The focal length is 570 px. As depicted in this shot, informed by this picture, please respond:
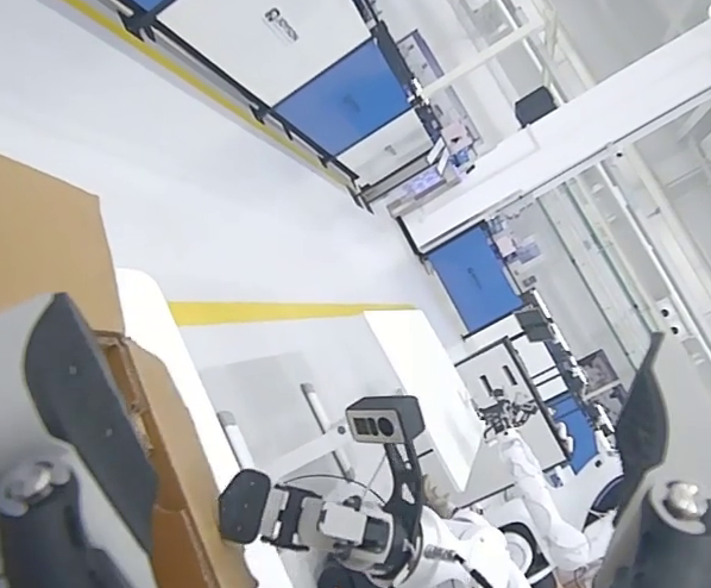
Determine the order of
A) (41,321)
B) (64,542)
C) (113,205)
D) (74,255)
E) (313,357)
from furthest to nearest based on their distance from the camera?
(313,357) → (113,205) → (74,255) → (41,321) → (64,542)

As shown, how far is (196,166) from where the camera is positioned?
2.88 metres

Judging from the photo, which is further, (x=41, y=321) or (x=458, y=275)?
(x=458, y=275)

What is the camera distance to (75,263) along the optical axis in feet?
1.39

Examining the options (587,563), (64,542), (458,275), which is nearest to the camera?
(64,542)

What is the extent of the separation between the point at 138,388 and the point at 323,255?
3584 millimetres

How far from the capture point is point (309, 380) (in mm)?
2772

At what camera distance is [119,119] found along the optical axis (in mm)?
2403

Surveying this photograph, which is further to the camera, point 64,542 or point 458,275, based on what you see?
point 458,275

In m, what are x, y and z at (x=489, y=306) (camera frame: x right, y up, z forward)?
(1.539, -0.144, 6.504)

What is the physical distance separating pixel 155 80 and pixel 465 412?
225.6cm

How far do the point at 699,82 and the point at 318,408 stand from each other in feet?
14.01

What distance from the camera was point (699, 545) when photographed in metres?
0.07

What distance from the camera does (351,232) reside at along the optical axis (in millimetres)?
5016

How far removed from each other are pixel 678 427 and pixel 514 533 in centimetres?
200.9

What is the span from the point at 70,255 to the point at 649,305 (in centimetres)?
719.6

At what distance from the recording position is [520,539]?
184.6 cm

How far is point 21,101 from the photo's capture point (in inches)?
73.07

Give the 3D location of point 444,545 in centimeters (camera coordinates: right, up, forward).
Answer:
(8.1, -22.9, 50.7)

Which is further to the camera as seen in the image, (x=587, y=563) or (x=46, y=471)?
(x=587, y=563)

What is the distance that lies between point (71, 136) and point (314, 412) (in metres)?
1.50

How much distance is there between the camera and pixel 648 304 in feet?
21.67

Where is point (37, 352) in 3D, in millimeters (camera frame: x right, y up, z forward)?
(-48, -9, 86)
